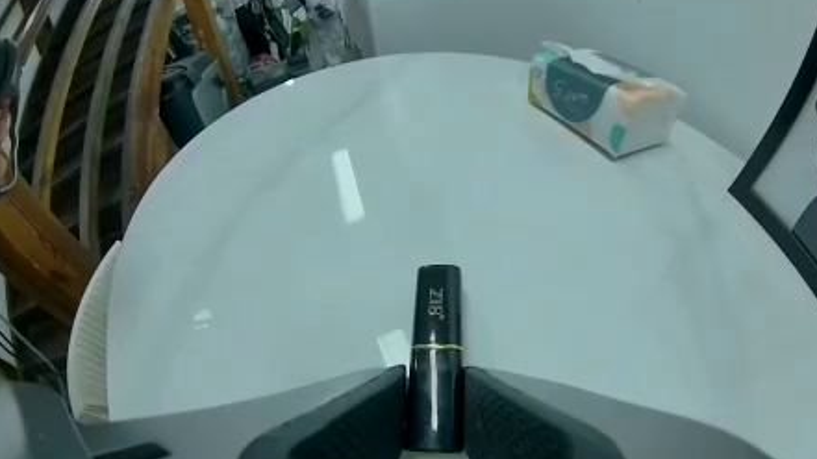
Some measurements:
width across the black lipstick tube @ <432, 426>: 1.8 cm
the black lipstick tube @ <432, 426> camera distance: 8.1 cm
